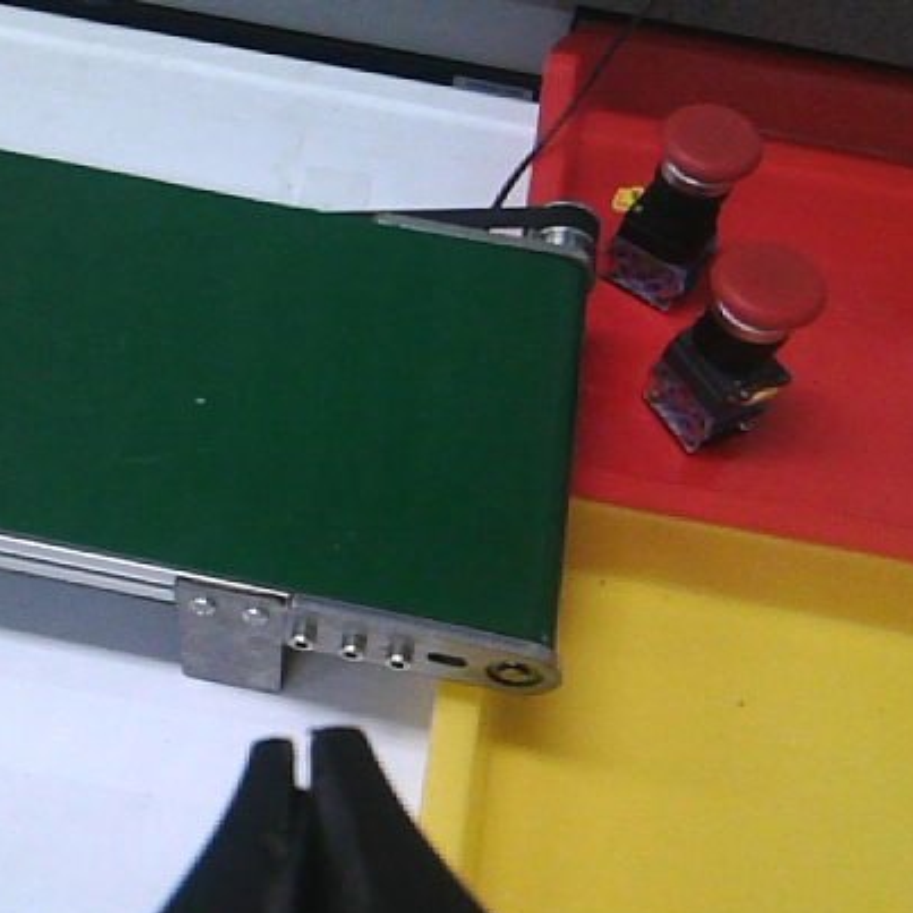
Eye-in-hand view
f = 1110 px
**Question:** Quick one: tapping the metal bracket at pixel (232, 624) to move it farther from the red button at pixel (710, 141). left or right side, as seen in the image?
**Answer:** Right.

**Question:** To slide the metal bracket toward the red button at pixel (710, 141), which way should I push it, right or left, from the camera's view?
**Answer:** Right.

